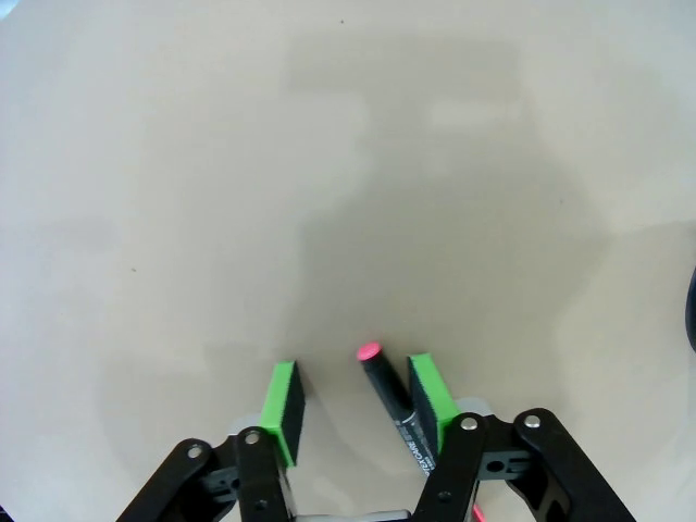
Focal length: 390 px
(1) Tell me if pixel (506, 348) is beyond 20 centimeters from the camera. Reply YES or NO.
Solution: NO.
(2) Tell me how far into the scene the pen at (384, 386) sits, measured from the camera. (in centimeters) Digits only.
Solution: 14.8
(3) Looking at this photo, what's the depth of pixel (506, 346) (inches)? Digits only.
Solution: 5.8
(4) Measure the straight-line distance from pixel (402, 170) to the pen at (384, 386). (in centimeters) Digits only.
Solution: 8.1
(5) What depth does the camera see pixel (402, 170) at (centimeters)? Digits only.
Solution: 13.2
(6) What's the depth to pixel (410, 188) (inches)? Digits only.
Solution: 5.2
